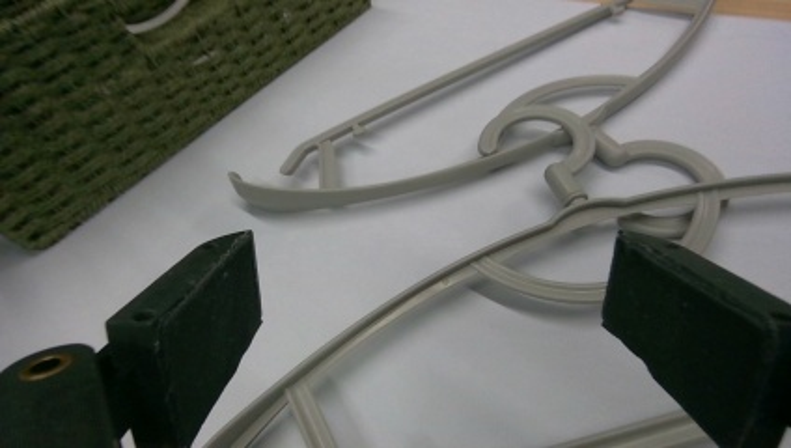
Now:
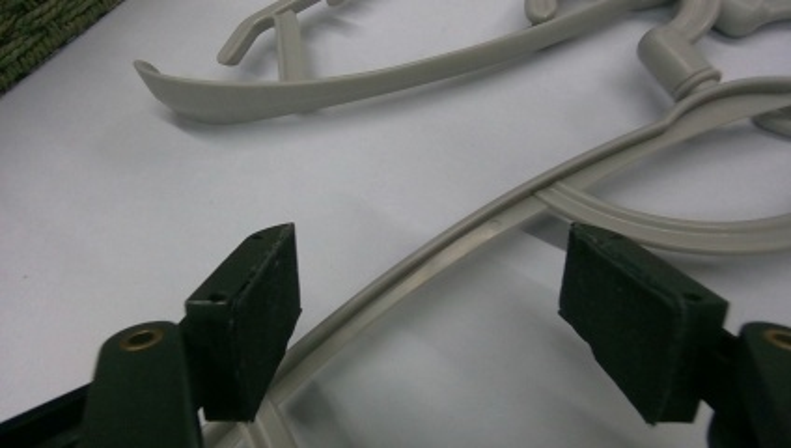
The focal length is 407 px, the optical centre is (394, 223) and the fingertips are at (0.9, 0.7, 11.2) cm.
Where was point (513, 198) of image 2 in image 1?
[457, 266]
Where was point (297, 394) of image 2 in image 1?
[319, 384]
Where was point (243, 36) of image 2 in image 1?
[297, 156]
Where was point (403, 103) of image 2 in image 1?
[399, 203]
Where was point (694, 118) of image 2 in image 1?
[570, 220]
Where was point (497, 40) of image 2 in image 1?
[458, 166]
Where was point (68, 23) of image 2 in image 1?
[179, 140]
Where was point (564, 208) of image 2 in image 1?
[488, 274]
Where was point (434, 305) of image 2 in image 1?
[408, 332]
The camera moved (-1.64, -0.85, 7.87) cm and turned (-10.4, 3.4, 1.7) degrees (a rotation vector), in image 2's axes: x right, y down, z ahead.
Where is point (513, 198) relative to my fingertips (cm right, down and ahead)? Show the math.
In image 1: (457, 266)
Lens distortion: small
Corrected for the turn = (457, 266) rotated by (10.4, -3.4, -1.7) degrees = (432, 190)
Disparity in x = 432 - 513 = -81 px
Pixels from centre = 432 - 394 = 38 px
Depth = (focal length * move right - pixels from centre * move ahead) / disparity = (407 * (-1.64) - 38 * 7.87) / (-81) = (-667.48 - 299.06) / (-81) = -966.54 / (-81) = 11.9 cm
Right of the camera = (x - centre x) * depth / focal length = (513 - 394) * 11.9 / 407 = 3.5 cm
Down from the camera = (y - centre y) * depth / focal length = (198 - 223) * 11.9 / 407 = -0.7 cm
Offset = (right, down, depth) - fingertips = (3.5, -0.7, 11.9) - (0.9, 0.7, 11.2) = (2.6, -1.4, 0.7) cm
Is that point where the fingertips would close? maybe
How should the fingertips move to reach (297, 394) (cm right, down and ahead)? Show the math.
In image 1: (319, 384)
Lens distortion: small
Corrected for the turn = (319, 384) rotated by (10.4, -3.4, -1.7) degrees = (302, 307)
Disparity in y = 307 - 394 = -87 px
Pixels from centre = 307 - 223 = 84 px
Depth = (focal length * move down - pixels from centre * move ahead) / disparity = (407 * (-0.85) - 84 * 7.87) / (-87) = (-345.95 - 661.08) / (-87) = -1007.03 / (-87) = 11.6 cm
Right of the camera = (x - centre x) * depth / focal length = (297 - 394) * 11.6 / 407 = -2.8 cm
Down from the camera = (y - centre y) * depth / focal length = (394 - 223) * 11.6 / 407 = 4.9 cm
Offset = (right, down, depth) - fingertips = (-2.8, 4.9, 11.6) - (0.9, 0.7, 11.2) = (-3.7, 4.2, 0.4) cm
Is that point where the fingertips would close? no
